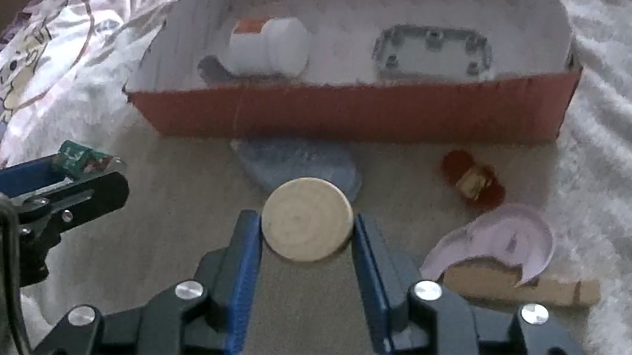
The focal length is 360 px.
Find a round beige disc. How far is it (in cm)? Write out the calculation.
Location: (306, 216)
Edge pixels: (261, 219), (353, 219)
Apparent span = 353 - 261 = 92 px
True span ≈ 3.0 cm
Distance from the camera = focal length · true span / apparent span = 360 · 3.0 / 92 = 11.7 cm
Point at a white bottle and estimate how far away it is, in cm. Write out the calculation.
Location: (264, 46)
Edge pixels: (228, 45), (309, 48)
Apparent span = √((309 - 228)² + (48 - 45)²) = 81 px
True span ≈ 5.6 cm
Distance from the camera = focal length · true span / apparent span = 360 · 5.6 / 81 = 24.9 cm
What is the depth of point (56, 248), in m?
0.22
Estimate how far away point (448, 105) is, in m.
0.16
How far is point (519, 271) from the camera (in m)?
0.13
